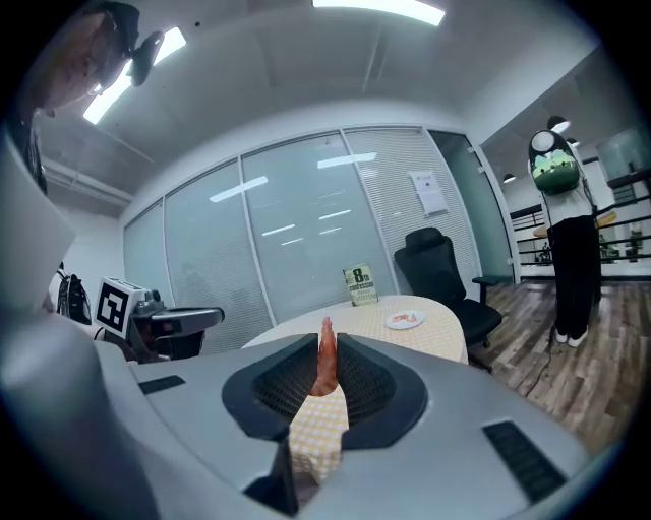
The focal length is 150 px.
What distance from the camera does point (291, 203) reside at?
1281mm

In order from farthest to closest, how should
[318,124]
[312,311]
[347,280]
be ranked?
[318,124] > [312,311] > [347,280]

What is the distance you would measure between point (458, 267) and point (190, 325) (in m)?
1.892

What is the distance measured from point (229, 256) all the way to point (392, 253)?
4.687 feet

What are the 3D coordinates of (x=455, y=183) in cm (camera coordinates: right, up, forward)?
(145.8, 86.3, 133.8)

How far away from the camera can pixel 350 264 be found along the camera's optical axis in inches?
49.66

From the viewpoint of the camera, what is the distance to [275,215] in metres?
1.270

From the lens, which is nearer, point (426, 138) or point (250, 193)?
point (250, 193)

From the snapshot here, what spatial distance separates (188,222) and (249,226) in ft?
2.436

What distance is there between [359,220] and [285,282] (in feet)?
2.681

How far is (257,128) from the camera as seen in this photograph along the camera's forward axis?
1329 mm

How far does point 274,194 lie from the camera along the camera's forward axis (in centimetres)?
128.3

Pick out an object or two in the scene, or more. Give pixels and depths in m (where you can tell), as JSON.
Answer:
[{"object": "person", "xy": [566, 253]}, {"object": "black office chair", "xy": [441, 272], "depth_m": 1.068}]

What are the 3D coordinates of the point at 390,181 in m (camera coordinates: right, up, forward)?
(0.608, 0.747, 1.320)

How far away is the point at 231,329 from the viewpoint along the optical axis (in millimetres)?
1194

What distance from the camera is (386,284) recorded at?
125.8 centimetres

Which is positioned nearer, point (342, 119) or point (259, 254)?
point (259, 254)

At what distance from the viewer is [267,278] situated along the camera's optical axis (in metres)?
1.235
